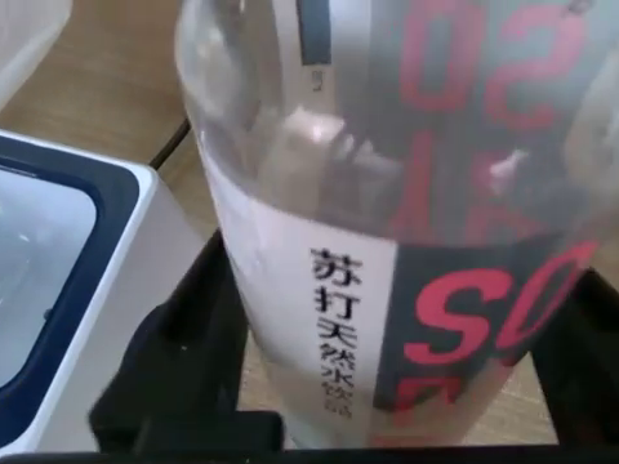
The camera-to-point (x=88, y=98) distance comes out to 242 mm.
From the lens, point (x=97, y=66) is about 253 mm away.
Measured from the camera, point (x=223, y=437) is 63 mm away.
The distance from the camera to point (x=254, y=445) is 61 mm.
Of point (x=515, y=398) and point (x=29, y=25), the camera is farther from point (x=29, y=25).
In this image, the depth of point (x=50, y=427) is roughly 110 mm.
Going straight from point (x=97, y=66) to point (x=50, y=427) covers 213 mm.
